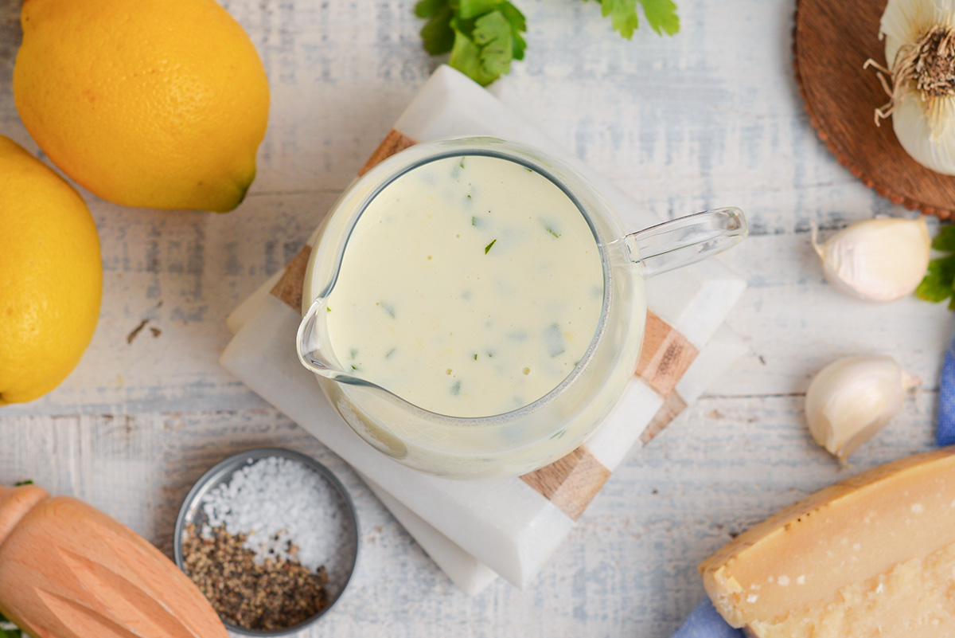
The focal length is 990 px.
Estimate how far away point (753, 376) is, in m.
0.38
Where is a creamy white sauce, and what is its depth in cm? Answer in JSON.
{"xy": [466, 287], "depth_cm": 25.9}
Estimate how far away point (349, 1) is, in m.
0.38
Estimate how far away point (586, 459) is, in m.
0.33
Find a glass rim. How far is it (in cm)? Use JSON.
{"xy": [493, 151], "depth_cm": 26.6}
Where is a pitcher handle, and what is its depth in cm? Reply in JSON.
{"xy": [686, 240], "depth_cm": 25.8}
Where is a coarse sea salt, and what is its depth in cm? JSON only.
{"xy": [280, 512], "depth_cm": 36.2}
